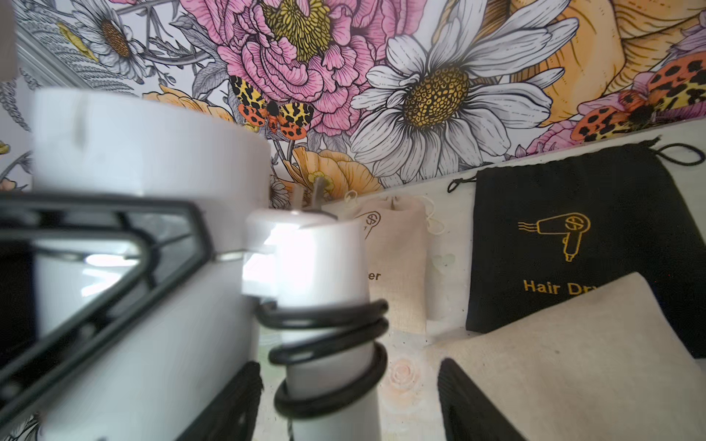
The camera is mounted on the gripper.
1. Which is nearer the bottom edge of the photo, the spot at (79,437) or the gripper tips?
the spot at (79,437)
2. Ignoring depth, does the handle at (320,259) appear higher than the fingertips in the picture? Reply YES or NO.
YES
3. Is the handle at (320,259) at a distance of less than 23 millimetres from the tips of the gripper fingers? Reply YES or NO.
NO
